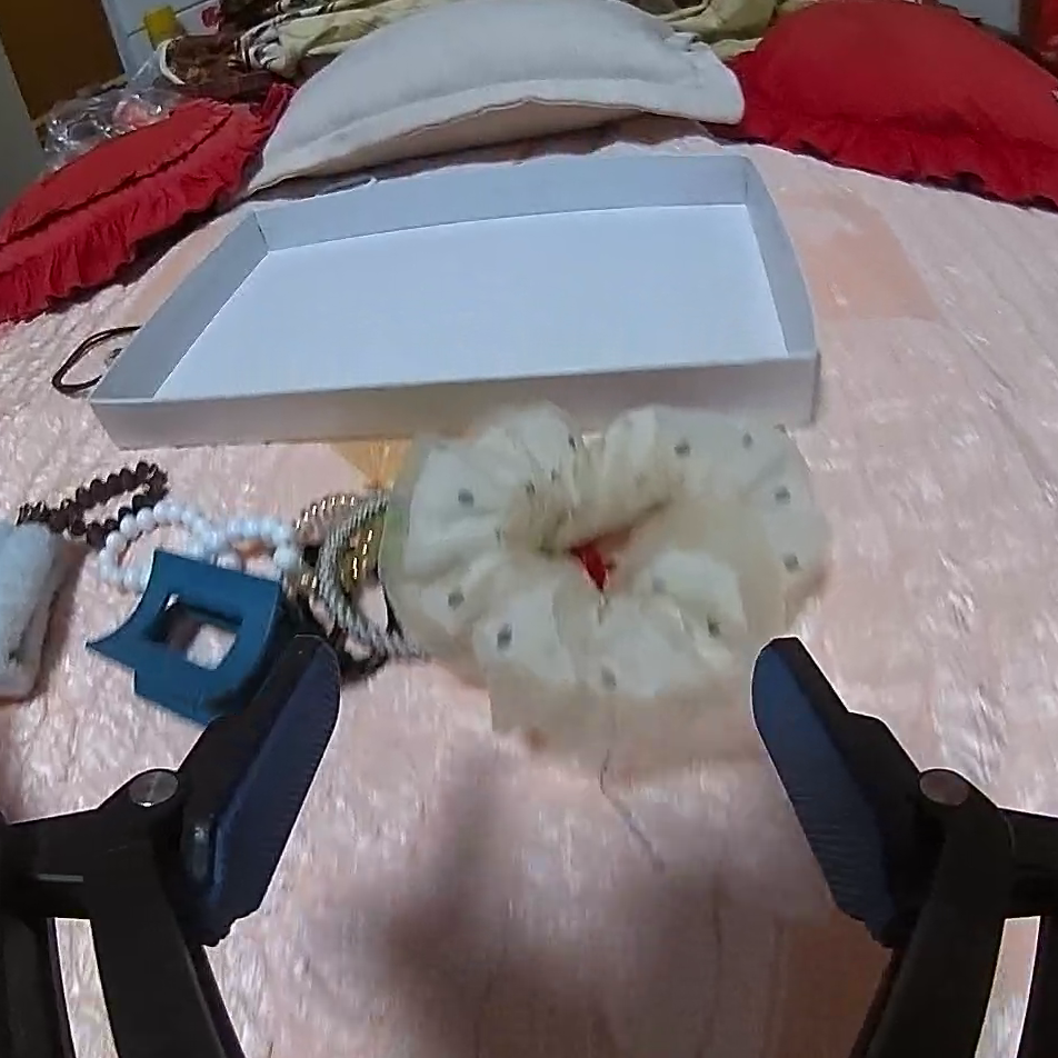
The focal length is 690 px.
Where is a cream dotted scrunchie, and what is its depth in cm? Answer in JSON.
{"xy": [697, 512], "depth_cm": 18.2}
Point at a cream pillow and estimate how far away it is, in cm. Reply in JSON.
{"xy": [518, 66], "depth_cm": 44.8}
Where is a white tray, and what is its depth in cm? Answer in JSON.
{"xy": [592, 286], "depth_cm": 33.5}
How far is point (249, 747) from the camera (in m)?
0.080
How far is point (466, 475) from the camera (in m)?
0.192
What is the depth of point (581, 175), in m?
0.388
